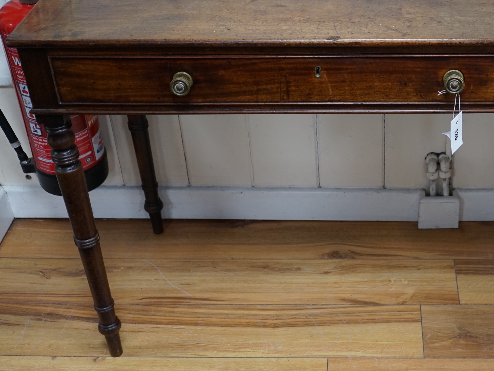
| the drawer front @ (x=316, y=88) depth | 5.3 ft |
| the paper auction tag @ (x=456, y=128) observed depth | 5.3 ft |
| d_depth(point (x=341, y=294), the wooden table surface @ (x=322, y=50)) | 1.6 ft |
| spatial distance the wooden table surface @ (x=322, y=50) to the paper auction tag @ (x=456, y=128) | 0.8 ft |
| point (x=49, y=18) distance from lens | 5.4 ft |
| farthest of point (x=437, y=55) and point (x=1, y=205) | point (x=1, y=205) |
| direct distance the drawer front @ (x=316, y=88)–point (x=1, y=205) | 3.3 ft |
